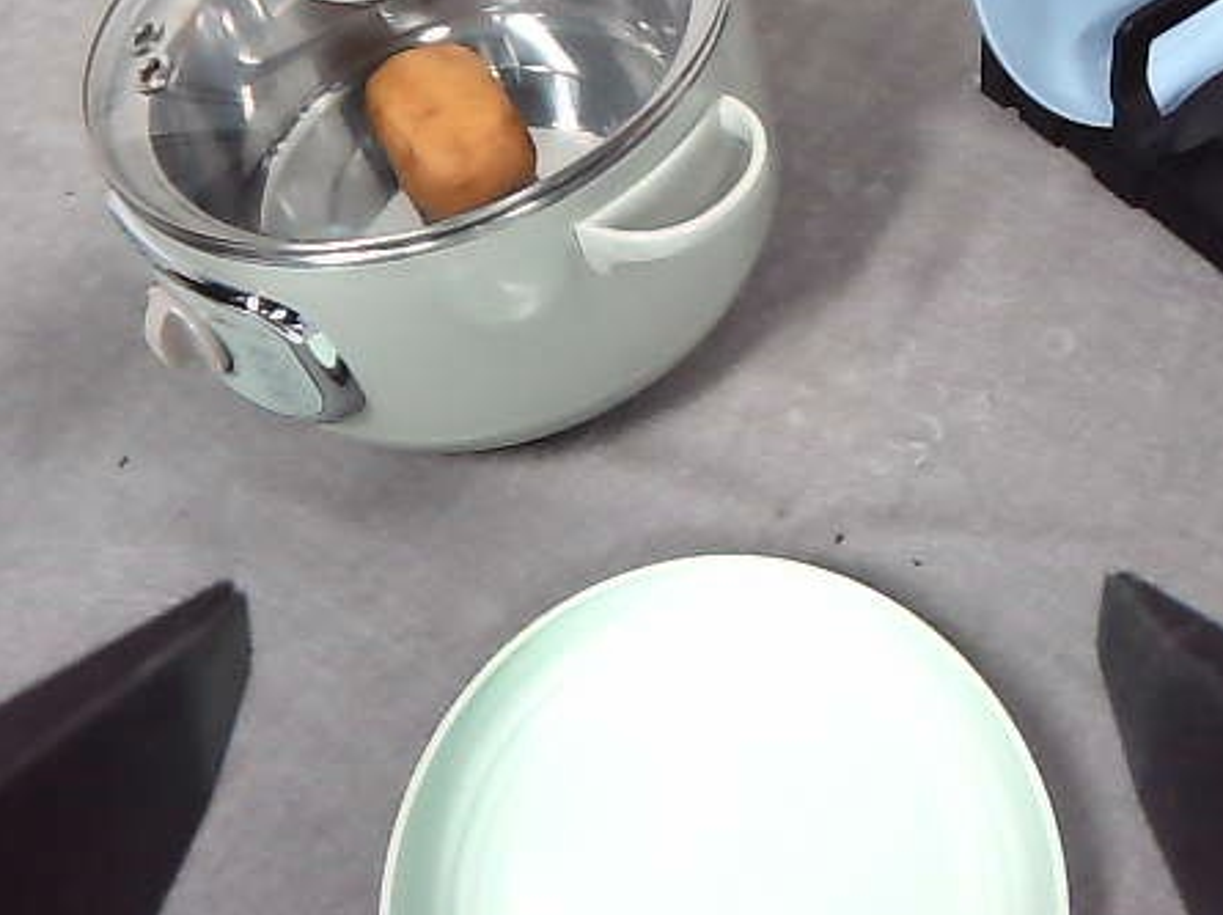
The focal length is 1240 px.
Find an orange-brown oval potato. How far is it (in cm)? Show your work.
Pixel: (452, 122)
Edge pixels: (389, 156), (507, 97)
Span in the image = sqrt((507 - 389)**2 + (156 - 97)**2) = 132 px
True span ~ 5.1 cm
Distance from the camera = focal length * true span / span in the image = 1240 * 5.1 / 132 = 47.9 cm
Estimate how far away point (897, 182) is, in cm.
54.1
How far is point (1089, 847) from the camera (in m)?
0.37
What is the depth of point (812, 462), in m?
0.47
